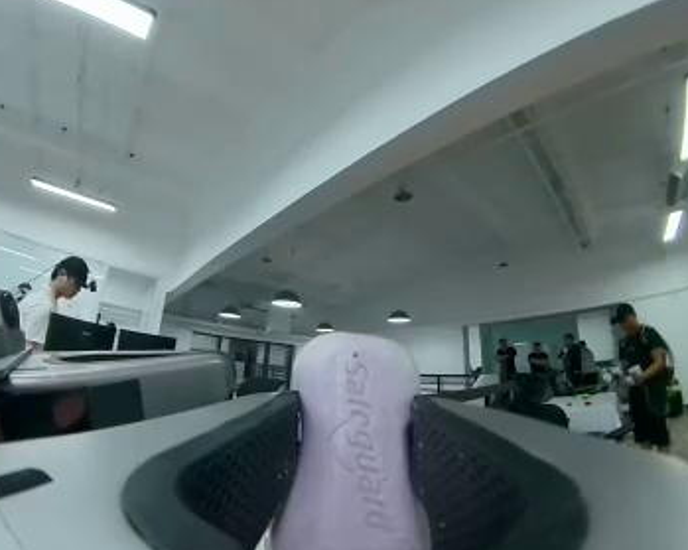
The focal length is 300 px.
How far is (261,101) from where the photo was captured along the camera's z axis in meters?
2.648

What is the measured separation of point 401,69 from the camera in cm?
131.2

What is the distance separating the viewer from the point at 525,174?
10.589 ft

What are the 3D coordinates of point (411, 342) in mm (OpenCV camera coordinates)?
(1590, 1611, 6939)

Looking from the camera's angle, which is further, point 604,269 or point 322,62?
point 604,269

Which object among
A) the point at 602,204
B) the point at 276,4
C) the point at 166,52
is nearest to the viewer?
the point at 276,4

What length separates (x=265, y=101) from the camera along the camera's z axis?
2654 millimetres

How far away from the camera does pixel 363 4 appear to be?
1687 mm

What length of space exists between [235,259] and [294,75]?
1.845 m

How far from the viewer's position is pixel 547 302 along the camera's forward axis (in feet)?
16.508

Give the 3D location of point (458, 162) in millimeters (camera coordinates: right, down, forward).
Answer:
(1336, -1307, 3191)

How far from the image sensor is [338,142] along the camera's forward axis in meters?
1.603

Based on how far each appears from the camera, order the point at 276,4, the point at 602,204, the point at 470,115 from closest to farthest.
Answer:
the point at 470,115
the point at 276,4
the point at 602,204

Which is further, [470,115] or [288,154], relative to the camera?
[288,154]

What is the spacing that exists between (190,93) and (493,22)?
286.7cm

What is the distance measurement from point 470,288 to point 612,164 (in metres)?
3.776

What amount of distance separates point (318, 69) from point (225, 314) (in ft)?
18.782

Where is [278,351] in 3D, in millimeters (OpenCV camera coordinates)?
(-1579, 1875, 7091)

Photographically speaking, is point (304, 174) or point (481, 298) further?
point (481, 298)

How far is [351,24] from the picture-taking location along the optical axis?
185.4cm

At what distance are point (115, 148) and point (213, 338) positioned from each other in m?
4.802

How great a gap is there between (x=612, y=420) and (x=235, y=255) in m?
3.552

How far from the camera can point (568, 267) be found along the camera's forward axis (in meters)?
4.791
